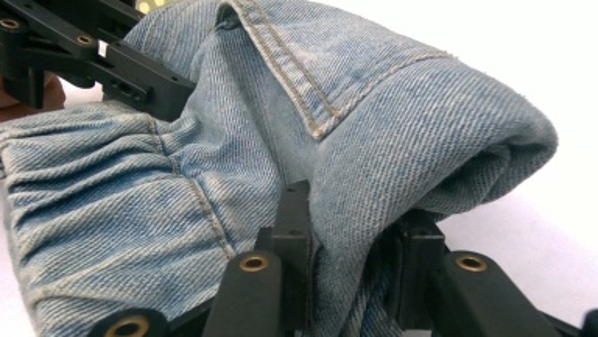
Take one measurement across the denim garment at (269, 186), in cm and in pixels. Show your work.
Real span ≈ 15.4 cm
Opposite edges: (6, 185), (511, 188)
Span in the image = √((511 − 6)² + (188 − 185)²) = 505 px
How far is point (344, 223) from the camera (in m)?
0.076
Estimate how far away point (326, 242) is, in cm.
8.1
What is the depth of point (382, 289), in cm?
8.6
